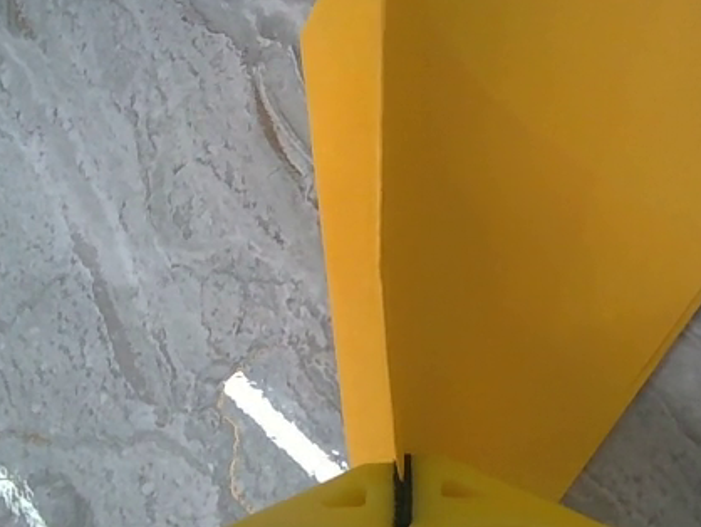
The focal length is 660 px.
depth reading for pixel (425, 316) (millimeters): 119
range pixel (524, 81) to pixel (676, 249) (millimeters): 39
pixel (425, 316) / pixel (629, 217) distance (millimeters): 39
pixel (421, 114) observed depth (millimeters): 123
